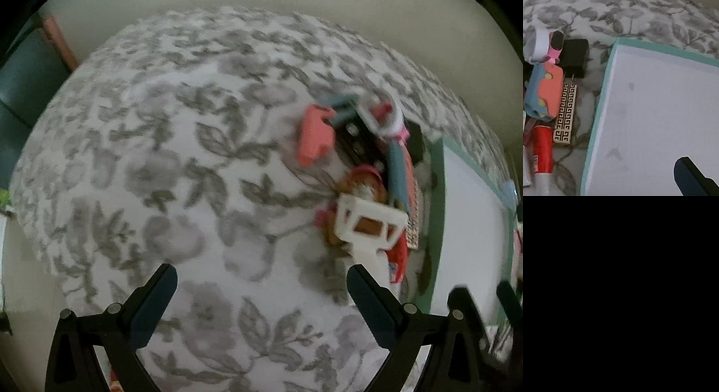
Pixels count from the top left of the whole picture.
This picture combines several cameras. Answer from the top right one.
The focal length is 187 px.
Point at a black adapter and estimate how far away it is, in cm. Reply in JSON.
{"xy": [574, 57], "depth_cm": 24.5}
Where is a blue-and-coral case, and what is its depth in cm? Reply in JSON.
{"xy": [544, 93], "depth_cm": 20.3}
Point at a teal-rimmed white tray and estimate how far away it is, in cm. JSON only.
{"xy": [602, 101], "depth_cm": 21.0}
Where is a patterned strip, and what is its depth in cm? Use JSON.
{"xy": [565, 114], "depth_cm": 21.4}
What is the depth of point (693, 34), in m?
0.307
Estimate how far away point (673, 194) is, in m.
0.177
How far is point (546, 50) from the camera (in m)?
0.229
